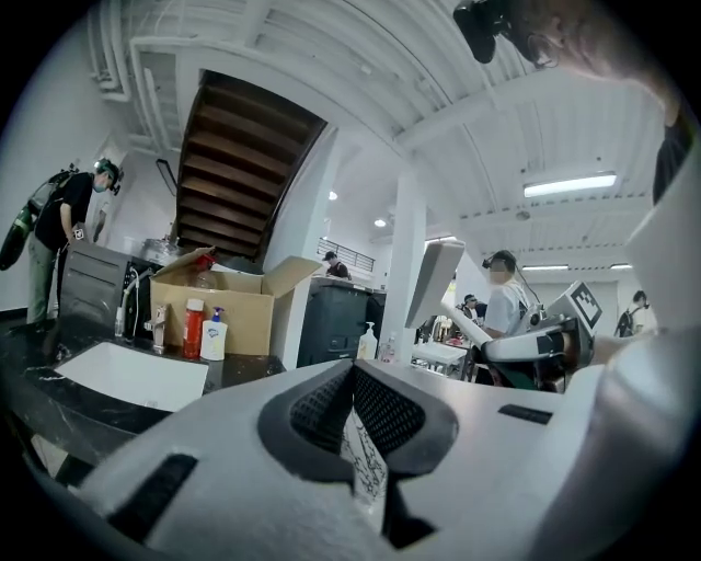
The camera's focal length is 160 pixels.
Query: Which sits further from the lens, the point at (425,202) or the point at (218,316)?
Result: The point at (425,202).
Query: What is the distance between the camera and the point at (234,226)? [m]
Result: 1.97 m.
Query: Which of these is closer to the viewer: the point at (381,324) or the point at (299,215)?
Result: The point at (299,215).
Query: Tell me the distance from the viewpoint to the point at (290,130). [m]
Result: 1.27 m.
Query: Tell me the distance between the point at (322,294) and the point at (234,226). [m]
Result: 1.79 m.
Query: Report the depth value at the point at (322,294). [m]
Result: 1.24 m.
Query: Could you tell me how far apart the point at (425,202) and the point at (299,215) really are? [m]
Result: 1.31 m.
